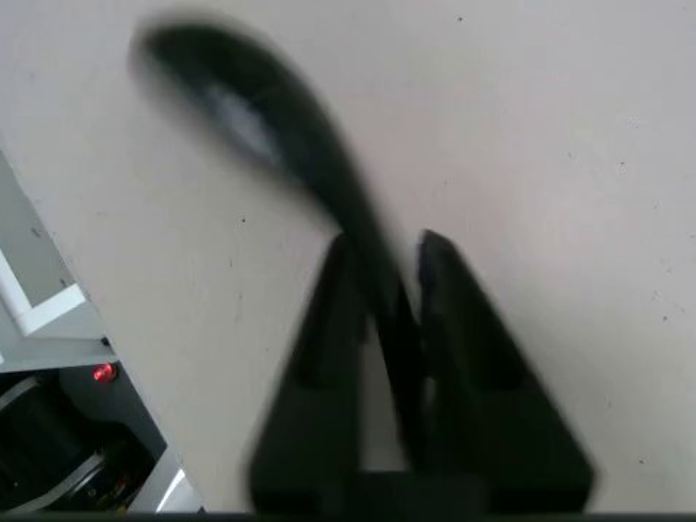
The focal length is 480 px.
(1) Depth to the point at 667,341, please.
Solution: 11.3 cm
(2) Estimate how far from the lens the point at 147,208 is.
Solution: 11.5 cm
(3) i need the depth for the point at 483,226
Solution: 11.6 cm
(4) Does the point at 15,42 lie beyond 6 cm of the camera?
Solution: Yes
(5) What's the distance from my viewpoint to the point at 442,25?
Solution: 12.3 cm
